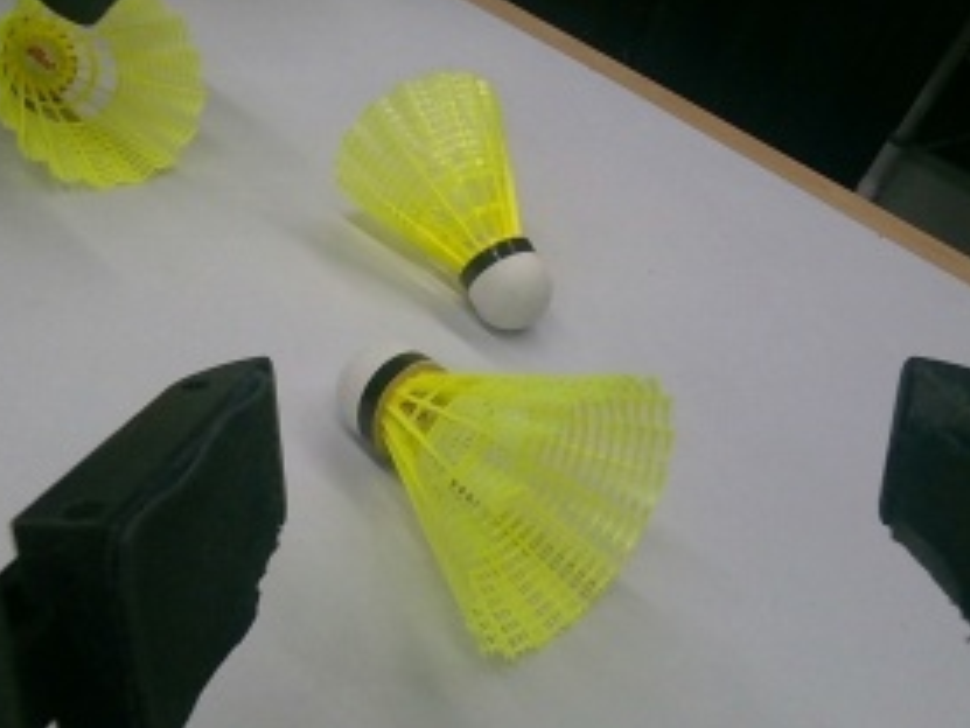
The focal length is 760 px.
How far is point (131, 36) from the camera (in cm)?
25.9
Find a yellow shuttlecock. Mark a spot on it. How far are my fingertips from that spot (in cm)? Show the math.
Where the fingertips would meet: at (580, 390), depth ≈ 11.2 cm
Yellow shuttlecock: at (421, 159), depth ≈ 24.7 cm
Ahead = object depth - fingertip depth = 24.7 - 11.2 = 13.5 cm
Right of the fingertips ≈ -4.1 cm
Down from the fingertips ≈ -6.7 cm
Distance = √(ahead² + right² + down²) = √(13.5² + (-4.1)² + (-6.7)²) = 15.6 cm
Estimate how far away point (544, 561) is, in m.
0.185
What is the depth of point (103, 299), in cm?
21.1
